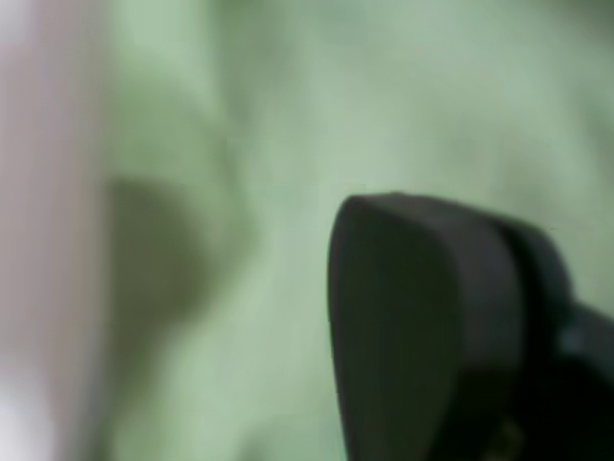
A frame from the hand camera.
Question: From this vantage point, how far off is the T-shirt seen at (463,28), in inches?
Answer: 7.3 inches

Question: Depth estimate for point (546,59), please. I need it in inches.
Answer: 7.5 inches

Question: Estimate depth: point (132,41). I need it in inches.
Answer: 6.4 inches

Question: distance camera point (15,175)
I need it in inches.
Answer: 6.0 inches

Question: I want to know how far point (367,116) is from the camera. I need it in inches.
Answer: 7.0 inches

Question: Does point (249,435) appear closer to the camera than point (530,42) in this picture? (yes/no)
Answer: yes

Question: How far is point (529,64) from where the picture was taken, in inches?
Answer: 7.5 inches

